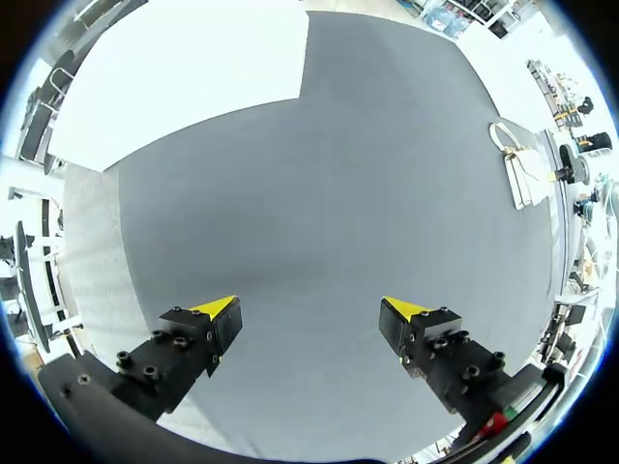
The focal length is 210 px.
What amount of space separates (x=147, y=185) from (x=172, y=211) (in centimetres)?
6.9

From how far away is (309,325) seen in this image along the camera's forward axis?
0.250 metres

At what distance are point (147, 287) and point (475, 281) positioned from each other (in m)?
0.556

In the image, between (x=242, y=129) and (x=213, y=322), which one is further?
(x=242, y=129)

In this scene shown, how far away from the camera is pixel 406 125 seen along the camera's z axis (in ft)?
0.901

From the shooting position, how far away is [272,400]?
240 mm

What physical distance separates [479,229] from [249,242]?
1.296 feet

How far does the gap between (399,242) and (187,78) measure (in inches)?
13.18

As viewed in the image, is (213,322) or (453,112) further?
(453,112)

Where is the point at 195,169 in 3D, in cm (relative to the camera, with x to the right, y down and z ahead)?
(-15.4, -8.3, 23.9)

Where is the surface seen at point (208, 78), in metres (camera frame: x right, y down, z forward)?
(-0.110, -0.166, 0.157)

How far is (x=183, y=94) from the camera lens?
0.537 ft

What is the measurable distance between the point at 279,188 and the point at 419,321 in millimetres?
217

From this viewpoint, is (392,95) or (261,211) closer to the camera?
(261,211)

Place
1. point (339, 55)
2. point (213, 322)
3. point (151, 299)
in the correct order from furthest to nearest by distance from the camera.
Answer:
1. point (339, 55)
2. point (151, 299)
3. point (213, 322)

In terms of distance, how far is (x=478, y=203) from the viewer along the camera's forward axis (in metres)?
0.288

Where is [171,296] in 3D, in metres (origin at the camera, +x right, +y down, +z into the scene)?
(-0.193, 0.092, 0.230)

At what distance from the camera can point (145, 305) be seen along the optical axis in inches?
8.84

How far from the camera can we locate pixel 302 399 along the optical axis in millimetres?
245

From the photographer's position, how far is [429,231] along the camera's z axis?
27.2cm

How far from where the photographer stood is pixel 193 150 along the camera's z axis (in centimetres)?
23.9

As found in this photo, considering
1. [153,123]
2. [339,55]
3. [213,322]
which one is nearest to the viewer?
[213,322]

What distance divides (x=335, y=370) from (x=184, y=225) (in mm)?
297
